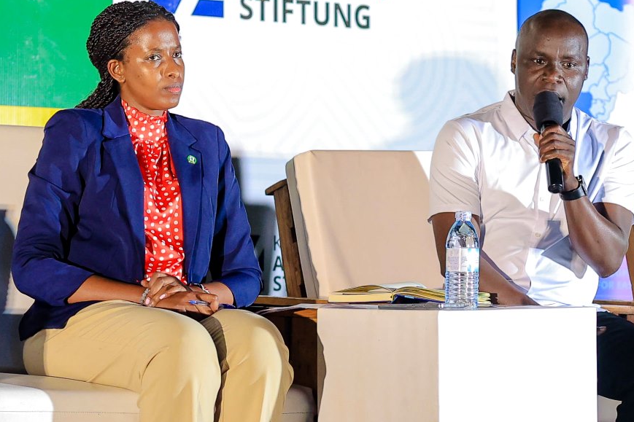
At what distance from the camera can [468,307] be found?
4850 mm

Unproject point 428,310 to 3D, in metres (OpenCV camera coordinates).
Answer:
(0.20, 0.18, 4.69)

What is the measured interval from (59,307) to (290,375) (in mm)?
595

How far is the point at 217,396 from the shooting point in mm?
4821

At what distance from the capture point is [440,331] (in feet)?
15.1

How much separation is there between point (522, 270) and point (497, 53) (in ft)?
8.63

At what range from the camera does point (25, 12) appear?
7442 mm

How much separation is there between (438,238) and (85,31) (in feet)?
6.72

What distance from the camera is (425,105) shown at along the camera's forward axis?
323 inches

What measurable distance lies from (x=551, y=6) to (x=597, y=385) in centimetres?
333

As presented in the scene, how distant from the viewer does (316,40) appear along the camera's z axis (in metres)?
8.04

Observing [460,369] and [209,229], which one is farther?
[209,229]

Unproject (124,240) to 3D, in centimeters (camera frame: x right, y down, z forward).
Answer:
(-40, 6, 539)

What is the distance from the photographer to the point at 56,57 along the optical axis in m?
7.53

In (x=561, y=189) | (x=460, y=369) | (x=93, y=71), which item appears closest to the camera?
(x=460, y=369)

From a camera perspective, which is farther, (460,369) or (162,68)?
(162,68)

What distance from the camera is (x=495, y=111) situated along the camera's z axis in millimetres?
6119

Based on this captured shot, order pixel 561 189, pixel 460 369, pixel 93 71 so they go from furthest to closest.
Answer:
pixel 93 71 > pixel 561 189 > pixel 460 369

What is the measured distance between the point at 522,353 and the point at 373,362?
287 millimetres

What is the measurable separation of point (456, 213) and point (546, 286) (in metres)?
0.26

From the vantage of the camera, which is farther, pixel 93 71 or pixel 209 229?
pixel 93 71

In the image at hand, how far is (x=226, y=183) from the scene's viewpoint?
5.76 meters

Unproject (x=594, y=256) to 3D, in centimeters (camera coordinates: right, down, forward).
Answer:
(62, 10, 573)
